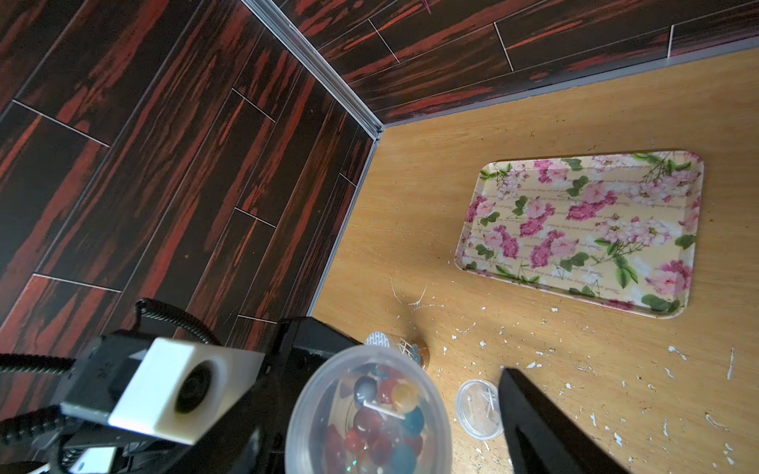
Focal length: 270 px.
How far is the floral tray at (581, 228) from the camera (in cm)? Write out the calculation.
True span ≈ 21.1 cm
Edges: (568, 295), (596, 155)
Apparent span = √((596 - 568)² + (295 - 155)²) = 143 px
Depth = focal length · true span / apparent span = 270 · 21.1 / 143 = 39.8 cm
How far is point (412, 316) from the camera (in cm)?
52.8
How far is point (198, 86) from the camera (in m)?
0.558
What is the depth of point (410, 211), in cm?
63.5
